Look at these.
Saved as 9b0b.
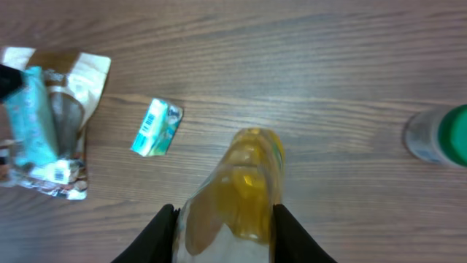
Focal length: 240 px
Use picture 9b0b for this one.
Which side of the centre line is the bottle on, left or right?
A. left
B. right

B.

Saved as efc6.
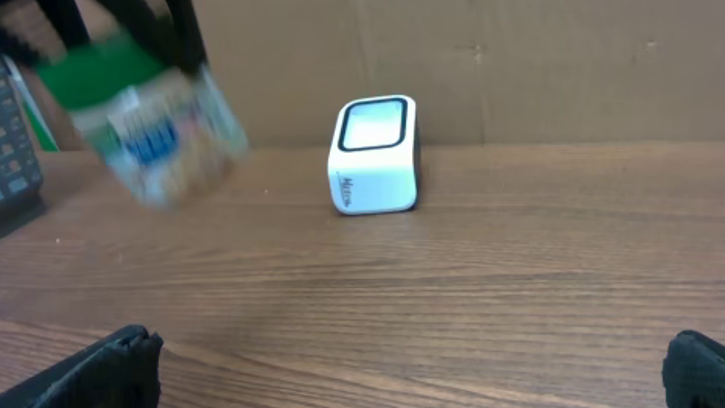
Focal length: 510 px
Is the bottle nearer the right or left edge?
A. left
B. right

A.

